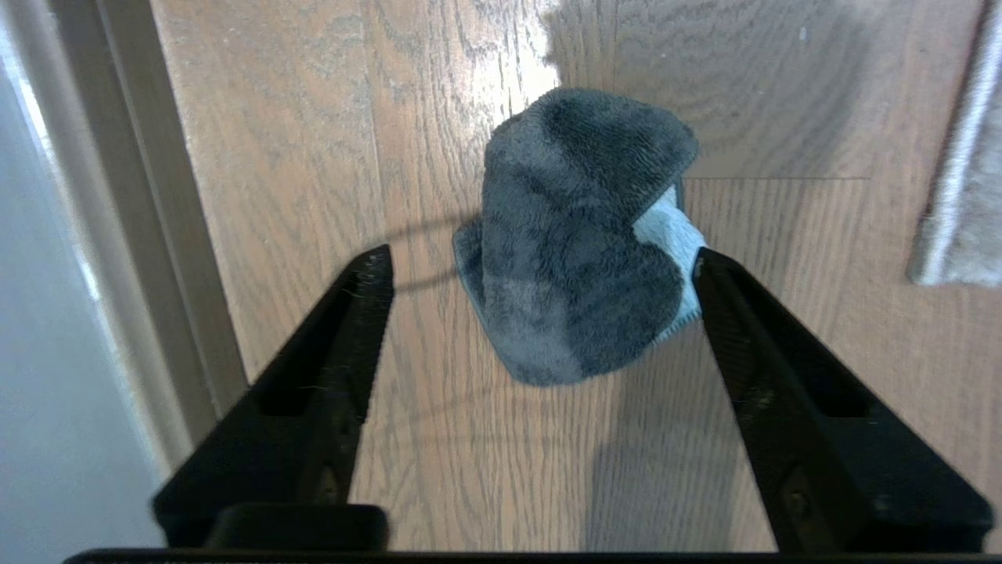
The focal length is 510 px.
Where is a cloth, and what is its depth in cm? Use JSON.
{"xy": [572, 234], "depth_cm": 24.3}
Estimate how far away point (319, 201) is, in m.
0.300
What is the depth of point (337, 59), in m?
0.266
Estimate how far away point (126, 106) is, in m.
0.258
